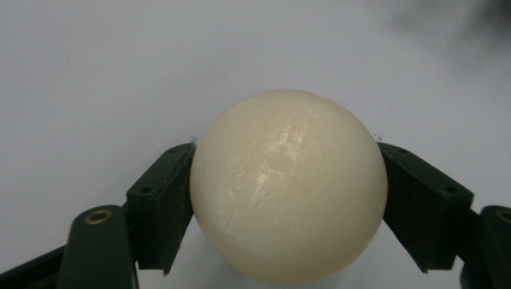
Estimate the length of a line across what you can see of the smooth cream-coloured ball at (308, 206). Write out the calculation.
Actual size ~ 5.9 cm
Endpoints: (219, 117), (357, 255)
Apparent size = sqrt((357 - 219)**2 + (255 - 117)**2) = 195 px
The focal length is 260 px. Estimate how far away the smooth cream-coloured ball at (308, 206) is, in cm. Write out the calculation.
Depth = focal length * actual size / apparent size = 260 * 5.9 / 195 = 7.9 cm
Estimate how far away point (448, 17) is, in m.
0.213
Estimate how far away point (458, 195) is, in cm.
6.4
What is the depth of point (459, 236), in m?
0.067
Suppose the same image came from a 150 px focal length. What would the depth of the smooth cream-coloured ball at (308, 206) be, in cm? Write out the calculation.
Depth = focal length * actual size / apparent size = 150 * 5.9 / 195 = 4.5 cm
